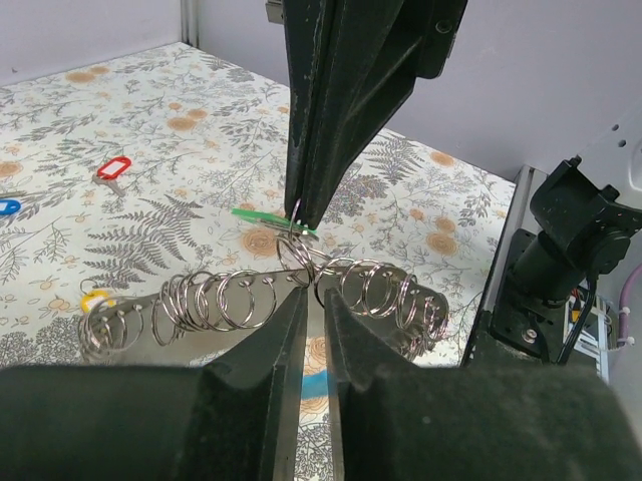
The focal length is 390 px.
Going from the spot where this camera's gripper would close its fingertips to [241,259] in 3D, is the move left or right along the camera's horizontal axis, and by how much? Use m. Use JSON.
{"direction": "left", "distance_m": 0.081}

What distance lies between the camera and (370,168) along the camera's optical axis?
1.899 ft

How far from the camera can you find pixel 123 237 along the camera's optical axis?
394 mm

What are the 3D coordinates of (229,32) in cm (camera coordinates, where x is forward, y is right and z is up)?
(80.2, -19.5, 44.2)

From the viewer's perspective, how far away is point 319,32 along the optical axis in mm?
110

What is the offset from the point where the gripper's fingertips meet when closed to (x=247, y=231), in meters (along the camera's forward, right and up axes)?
(0.285, -0.081, 0.034)

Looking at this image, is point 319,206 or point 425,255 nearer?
point 319,206

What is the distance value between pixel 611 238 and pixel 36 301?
494mm

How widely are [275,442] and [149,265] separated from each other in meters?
0.354

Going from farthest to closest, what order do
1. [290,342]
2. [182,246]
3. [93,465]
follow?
[182,246] → [290,342] → [93,465]

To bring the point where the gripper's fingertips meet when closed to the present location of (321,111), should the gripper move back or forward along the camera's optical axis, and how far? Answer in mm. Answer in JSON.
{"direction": "back", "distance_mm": 32}

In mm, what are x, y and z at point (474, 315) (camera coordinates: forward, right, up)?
(409, 159, -73)

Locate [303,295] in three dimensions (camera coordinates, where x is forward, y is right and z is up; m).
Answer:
(0.136, -0.007, -0.017)

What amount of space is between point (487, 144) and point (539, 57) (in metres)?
0.153

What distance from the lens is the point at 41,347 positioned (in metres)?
0.300

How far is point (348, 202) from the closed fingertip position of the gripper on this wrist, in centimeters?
36.9

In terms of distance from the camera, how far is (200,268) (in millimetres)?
385

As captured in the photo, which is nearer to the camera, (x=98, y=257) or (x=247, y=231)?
(x=98, y=257)

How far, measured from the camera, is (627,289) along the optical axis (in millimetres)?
472

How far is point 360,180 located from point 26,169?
40.6 cm

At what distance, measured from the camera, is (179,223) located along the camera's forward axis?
1.387ft

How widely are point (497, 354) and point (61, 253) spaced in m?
0.428

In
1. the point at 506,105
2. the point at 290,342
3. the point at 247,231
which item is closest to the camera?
the point at 290,342

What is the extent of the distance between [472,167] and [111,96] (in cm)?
58.0

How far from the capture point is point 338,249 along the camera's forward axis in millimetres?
443

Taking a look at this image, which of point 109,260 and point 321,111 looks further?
point 109,260

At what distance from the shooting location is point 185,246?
0.402m
